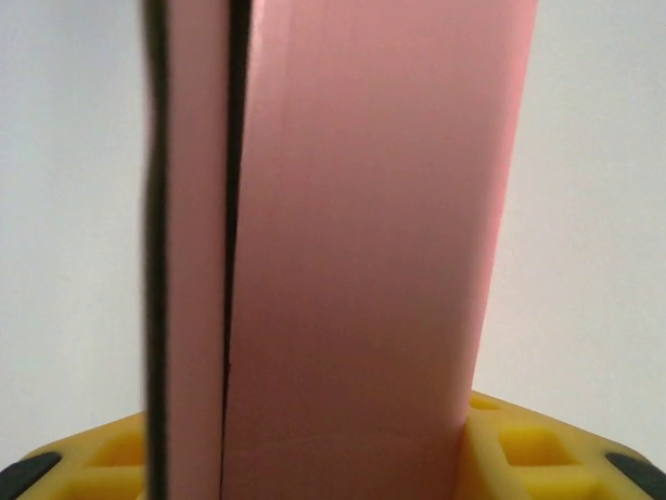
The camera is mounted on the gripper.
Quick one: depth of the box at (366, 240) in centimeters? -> Depth: 6.5 centimetres.
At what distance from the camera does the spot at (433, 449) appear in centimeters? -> 7.0 centimetres from the camera.
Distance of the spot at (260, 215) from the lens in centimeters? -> Estimated at 6.2 centimetres.
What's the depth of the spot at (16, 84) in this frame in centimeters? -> That's 40.6 centimetres.
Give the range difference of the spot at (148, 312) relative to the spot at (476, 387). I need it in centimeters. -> Around 10.5 centimetres deeper.
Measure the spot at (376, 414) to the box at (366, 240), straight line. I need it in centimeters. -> Close to 2.9 centimetres.
